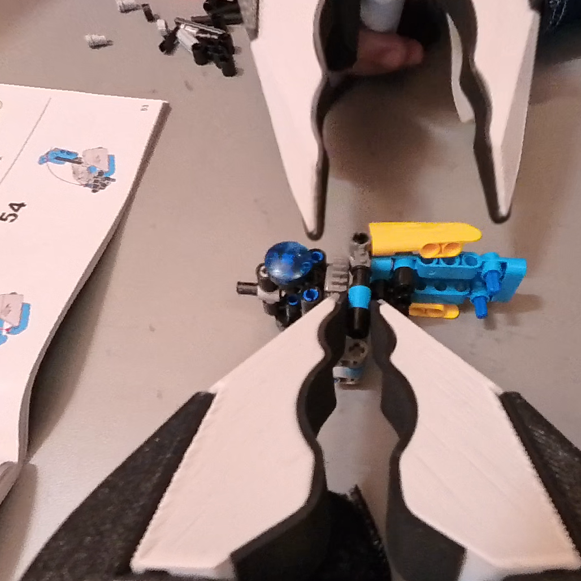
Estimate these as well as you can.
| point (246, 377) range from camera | 10.0 cm. |
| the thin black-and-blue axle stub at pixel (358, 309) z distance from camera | 14.3 cm. |
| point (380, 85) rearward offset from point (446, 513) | 19.6 cm. |
